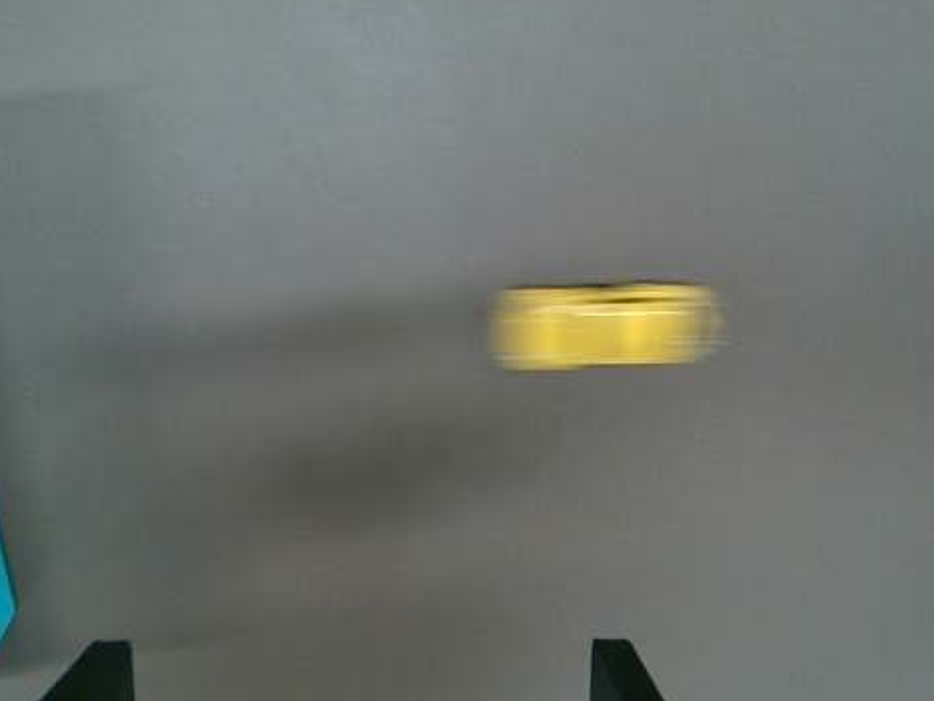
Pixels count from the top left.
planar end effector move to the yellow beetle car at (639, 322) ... right: 14 centimeters; up: 6 centimeters
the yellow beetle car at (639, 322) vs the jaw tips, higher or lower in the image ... higher
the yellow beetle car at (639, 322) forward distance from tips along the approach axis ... 29 centimeters
